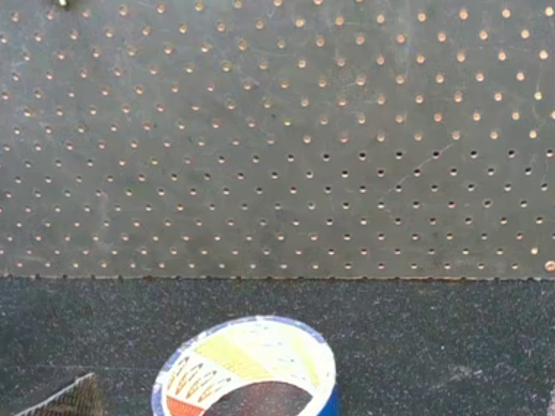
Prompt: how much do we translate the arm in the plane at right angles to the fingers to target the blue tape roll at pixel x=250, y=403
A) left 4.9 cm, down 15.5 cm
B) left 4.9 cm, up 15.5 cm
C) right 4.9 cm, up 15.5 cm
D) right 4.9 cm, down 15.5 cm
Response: A) left 4.9 cm, down 15.5 cm

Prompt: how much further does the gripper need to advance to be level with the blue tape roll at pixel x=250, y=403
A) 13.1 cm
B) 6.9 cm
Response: A) 13.1 cm

